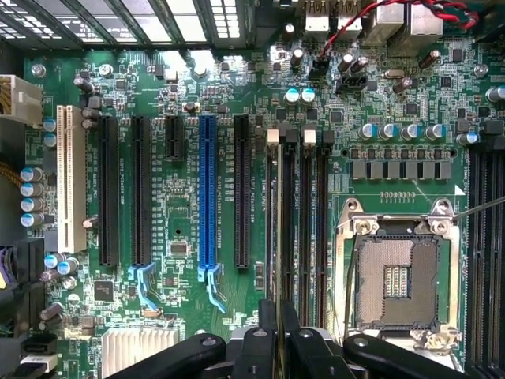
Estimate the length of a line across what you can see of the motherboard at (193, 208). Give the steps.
True span: about 26.9 cm
Opposite edges: (29, 213), (467, 202)
Apparent span = sqrt((467 - 29)^2 + (213 - 202)^2) = 438 px
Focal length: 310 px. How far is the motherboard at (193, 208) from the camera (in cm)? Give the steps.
Depth = focal length * true span / apparent span = 310 * 26.9 / 438 = 19.0 cm
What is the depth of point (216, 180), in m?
0.191
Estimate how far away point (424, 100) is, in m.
0.189
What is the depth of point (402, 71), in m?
0.187
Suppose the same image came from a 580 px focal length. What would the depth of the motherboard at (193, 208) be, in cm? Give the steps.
Depth = focal length * true span / apparent span = 580 * 26.9 / 438 = 35.6 cm
